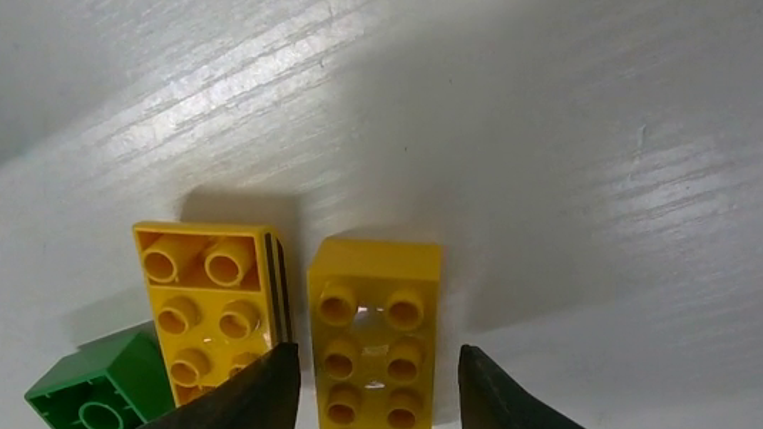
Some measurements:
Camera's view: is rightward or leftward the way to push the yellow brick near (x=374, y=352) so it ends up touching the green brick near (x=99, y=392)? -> Leftward
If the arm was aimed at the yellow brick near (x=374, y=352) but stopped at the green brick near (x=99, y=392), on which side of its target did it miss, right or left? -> Left
